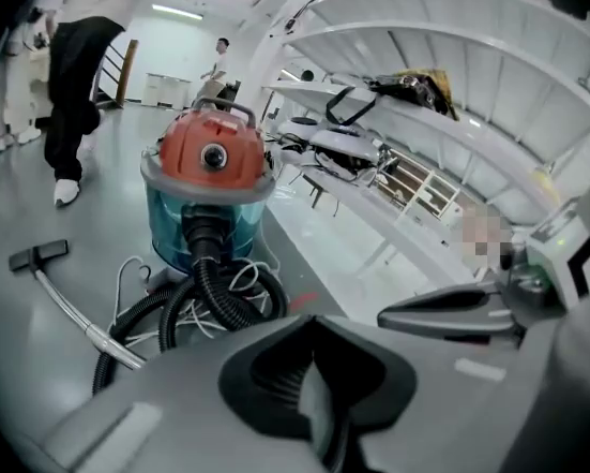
1. How far would I have to move to get from the point at (357, 121) to the black hose at (205, 292) in a straight line? A rough figure will do. Reply in plain English.
The distance separating the point at (357, 121) and the black hose at (205, 292) is roughly 132cm.
2. What's the camera depth reading for the vacuum at (211, 156)? A rough figure will do. Reply in plain English.
The vacuum at (211, 156) appears at a camera distance of 23cm.
3. How much distance separates the camera from the black hose at (205, 292)? A rough figure will do. Reply in plain English.
The distance between the camera and the black hose at (205, 292) comes out to 21cm.
4. What's the distance to the point at (439, 130) from the camera position? A rough figure will do. Reply in plain English.
Along the camera's viewing axis, the point at (439, 130) is 32cm out.
5. Which of the point at (418, 312) and the point at (174, 263) is the camera farther from? Reply in plain English.
Of the pair the point at (418, 312) and the point at (174, 263), the one farther out is the point at (174, 263).
